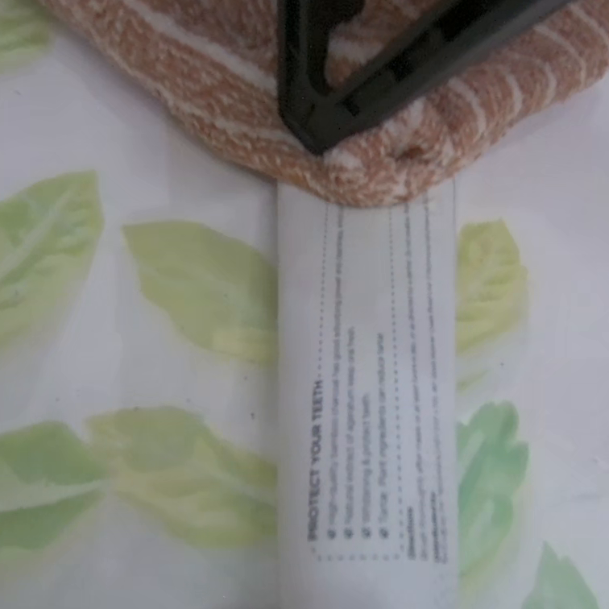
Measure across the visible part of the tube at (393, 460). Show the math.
Physical size ≈ 3.5 cm
Edge pixels: (280, 461), (457, 460)
Apparent size = √((457 - 280)² + (461 - 460)²) = 177 px
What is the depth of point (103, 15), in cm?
12.9
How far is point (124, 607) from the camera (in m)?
0.10
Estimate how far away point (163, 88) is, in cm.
12.8
